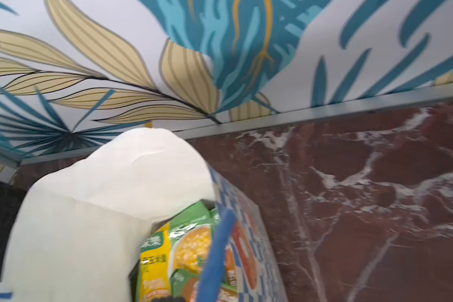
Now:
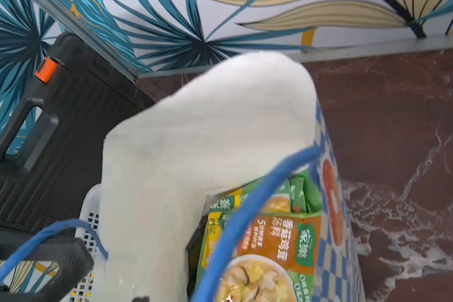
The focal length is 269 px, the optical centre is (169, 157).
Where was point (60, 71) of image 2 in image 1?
out of view
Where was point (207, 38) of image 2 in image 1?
[73, 130]
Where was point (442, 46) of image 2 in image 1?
[231, 130]
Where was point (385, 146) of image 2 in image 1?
hidden
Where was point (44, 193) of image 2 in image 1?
out of view
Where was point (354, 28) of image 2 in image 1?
[176, 120]
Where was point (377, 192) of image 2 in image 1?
hidden
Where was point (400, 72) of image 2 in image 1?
[207, 152]
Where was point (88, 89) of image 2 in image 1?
out of view
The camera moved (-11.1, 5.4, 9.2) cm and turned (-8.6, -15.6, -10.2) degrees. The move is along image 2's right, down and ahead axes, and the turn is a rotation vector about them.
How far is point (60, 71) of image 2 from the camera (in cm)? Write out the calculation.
Match in image 1: out of view, so can't triangulate
Estimated depth ≈ 44.4 cm
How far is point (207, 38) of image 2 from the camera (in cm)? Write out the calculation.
Match in image 1: (73, 130)
Lens distortion: small, but non-square pixels can throw off triangulation
Estimated depth ≈ 57.4 cm
